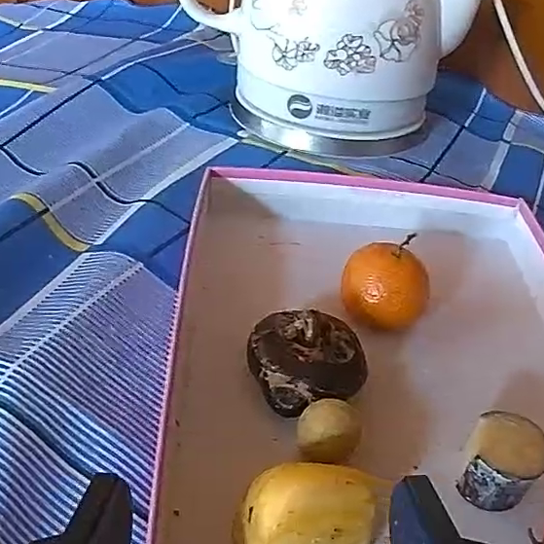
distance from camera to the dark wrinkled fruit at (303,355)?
Roughly 23.0 centimeters.
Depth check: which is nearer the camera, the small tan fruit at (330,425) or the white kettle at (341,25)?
The small tan fruit.
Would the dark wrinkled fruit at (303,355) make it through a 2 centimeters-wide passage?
No.
